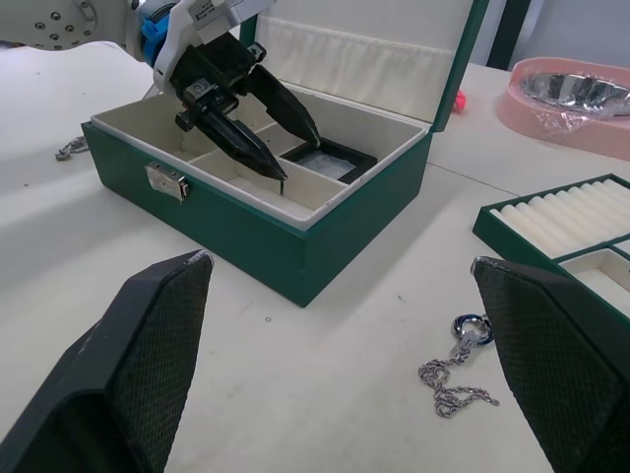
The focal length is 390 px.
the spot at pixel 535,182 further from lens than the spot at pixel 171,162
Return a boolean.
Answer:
true
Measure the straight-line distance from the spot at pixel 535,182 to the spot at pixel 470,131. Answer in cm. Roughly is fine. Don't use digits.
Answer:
twelve centimetres
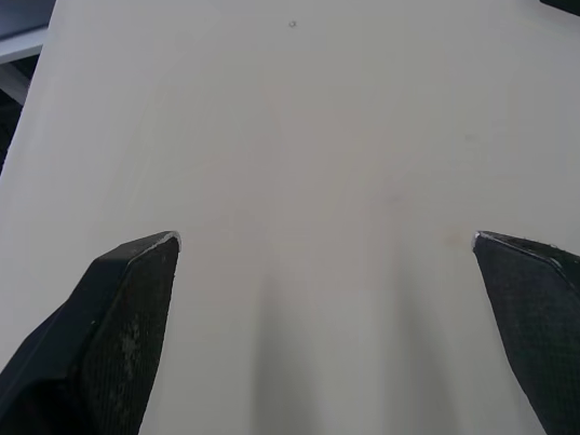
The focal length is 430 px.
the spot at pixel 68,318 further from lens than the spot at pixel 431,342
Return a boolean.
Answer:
false
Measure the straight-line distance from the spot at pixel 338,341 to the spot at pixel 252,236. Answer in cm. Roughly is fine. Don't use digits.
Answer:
five centimetres
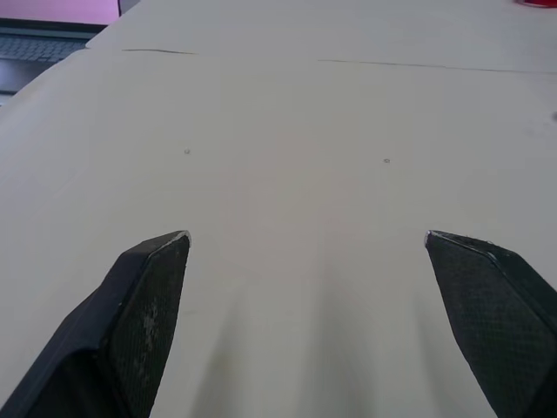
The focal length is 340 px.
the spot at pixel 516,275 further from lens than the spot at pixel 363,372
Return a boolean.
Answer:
false
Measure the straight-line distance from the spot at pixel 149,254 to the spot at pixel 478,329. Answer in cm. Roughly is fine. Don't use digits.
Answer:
seven centimetres
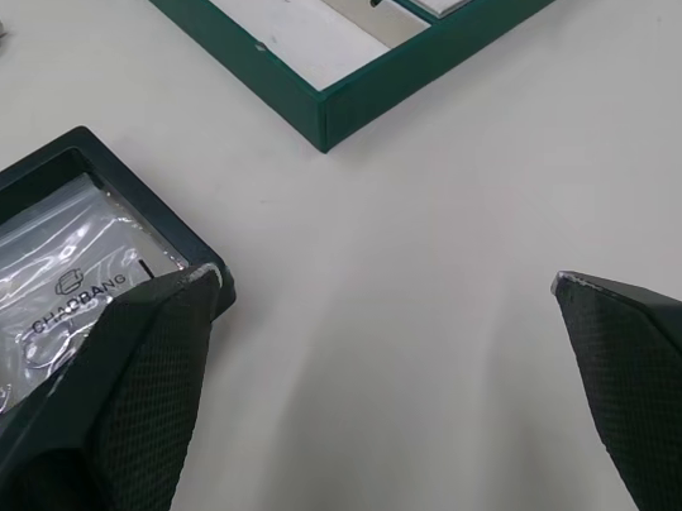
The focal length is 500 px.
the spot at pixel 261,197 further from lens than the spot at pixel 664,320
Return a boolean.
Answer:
true
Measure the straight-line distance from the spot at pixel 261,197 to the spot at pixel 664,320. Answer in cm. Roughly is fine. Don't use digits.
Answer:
eleven centimetres
